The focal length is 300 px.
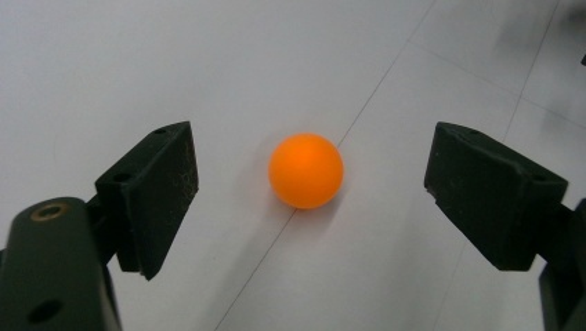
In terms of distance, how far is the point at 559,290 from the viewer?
0.062 m

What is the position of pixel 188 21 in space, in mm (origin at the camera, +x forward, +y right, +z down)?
(228, -80, -111)

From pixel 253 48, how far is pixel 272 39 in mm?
18

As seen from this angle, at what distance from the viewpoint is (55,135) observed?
7.15 inches

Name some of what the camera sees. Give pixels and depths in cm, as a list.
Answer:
- ball (304, 168): 14.6 cm

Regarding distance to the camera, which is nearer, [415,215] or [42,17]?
[415,215]

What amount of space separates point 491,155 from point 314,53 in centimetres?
17.2

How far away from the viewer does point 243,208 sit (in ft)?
0.558

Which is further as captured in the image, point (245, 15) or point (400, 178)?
point (245, 15)

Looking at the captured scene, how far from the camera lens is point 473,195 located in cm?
8.3

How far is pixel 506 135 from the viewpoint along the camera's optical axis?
205 millimetres

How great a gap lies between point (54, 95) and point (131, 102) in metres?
0.050

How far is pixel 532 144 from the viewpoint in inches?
8.04

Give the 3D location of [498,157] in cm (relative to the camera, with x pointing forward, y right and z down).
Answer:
(7.5, 5.2, -0.2)

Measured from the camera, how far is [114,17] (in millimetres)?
226

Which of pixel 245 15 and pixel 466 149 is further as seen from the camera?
pixel 245 15

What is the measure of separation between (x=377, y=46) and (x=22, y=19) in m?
0.265

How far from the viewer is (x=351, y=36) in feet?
0.769
